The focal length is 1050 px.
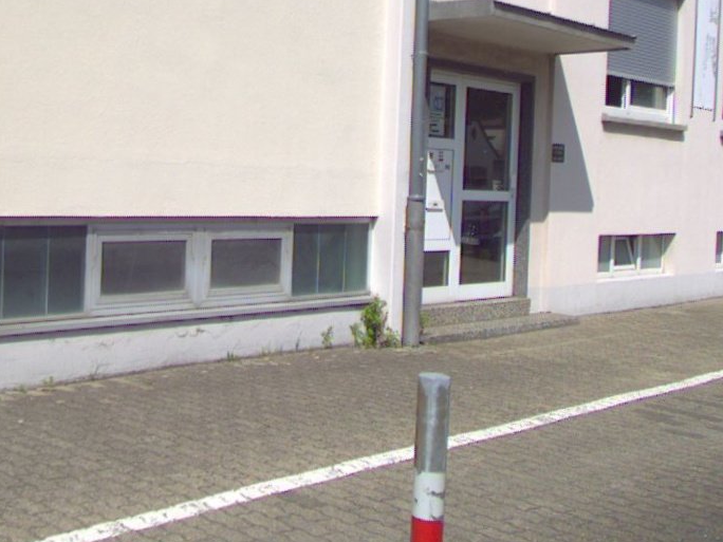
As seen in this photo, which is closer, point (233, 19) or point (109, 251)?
point (109, 251)

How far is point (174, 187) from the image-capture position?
7.00 meters

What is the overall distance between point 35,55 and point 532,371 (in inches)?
166

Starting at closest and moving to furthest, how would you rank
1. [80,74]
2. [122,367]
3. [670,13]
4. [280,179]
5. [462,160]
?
[80,74] → [122,367] → [280,179] → [462,160] → [670,13]

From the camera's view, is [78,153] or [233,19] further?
[233,19]

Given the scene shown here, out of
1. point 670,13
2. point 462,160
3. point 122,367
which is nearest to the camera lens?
point 122,367

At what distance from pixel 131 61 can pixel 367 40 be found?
249 centimetres

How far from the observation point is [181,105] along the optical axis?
22.9 ft

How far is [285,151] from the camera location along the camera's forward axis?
311 inches

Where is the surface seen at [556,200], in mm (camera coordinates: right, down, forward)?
(1908, -696, 11160)

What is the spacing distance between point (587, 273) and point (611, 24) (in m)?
2.55

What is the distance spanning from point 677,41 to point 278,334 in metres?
7.58

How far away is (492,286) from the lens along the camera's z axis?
1058 centimetres

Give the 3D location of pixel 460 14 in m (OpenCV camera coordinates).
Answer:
(0.78, -2.02, 8.80)

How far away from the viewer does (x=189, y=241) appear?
7219mm

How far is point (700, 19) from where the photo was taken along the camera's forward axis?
13.6 meters

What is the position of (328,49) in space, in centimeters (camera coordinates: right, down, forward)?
(-26, -165, 814)

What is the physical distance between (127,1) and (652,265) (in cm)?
846

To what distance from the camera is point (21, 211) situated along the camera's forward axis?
6027 millimetres

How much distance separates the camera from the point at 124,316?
6.63 meters

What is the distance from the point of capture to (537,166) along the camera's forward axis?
10.9 metres

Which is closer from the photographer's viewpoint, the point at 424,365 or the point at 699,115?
the point at 424,365

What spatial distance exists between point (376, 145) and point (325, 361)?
1.95 metres
